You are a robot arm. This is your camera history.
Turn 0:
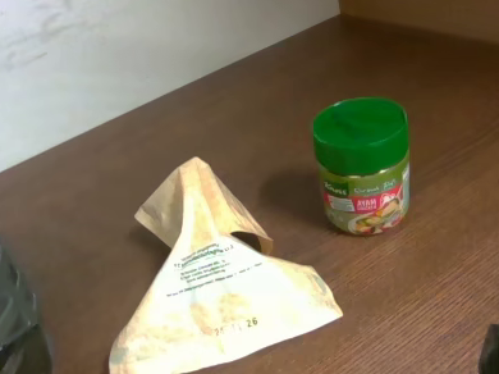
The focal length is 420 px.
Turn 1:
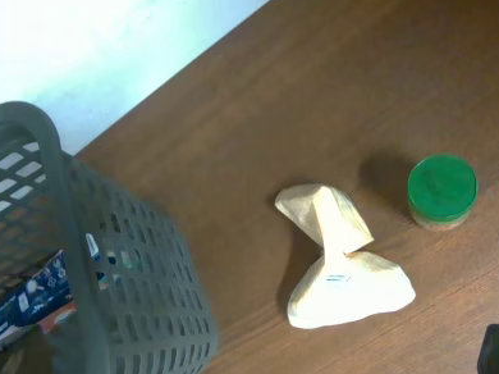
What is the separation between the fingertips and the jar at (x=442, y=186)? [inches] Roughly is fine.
14 inches
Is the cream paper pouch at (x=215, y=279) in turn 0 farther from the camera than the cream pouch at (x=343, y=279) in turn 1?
no
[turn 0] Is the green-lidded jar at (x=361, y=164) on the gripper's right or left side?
right
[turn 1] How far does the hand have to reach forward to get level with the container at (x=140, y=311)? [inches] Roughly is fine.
8 inches
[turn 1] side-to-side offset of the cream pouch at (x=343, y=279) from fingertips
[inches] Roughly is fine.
3 inches to the right
